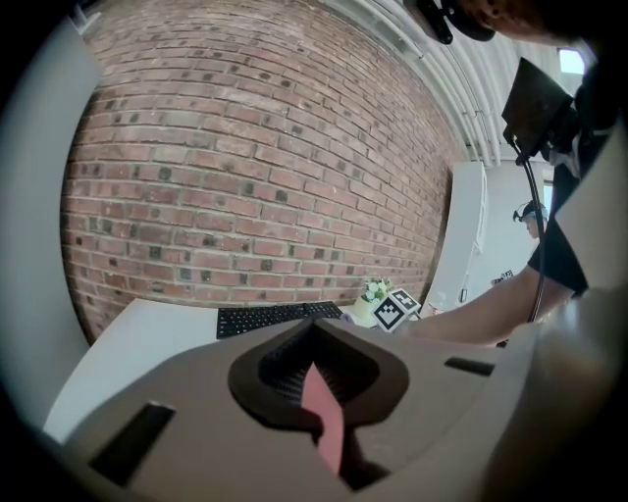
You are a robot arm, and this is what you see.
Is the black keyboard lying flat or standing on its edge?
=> The keyboard is lying flat on the white surface.
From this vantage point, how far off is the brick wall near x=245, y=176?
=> approximately 40.1 cm
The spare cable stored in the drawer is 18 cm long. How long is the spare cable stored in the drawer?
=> The spare cable in the drawer is 18 cm long.
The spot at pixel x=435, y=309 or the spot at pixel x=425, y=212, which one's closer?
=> the spot at pixel x=435, y=309
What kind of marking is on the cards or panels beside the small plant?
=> Black and white square marker patterns
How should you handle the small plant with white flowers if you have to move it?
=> Grip it gently by its base and keep it upright so the flowers and leaves aren't crushed.
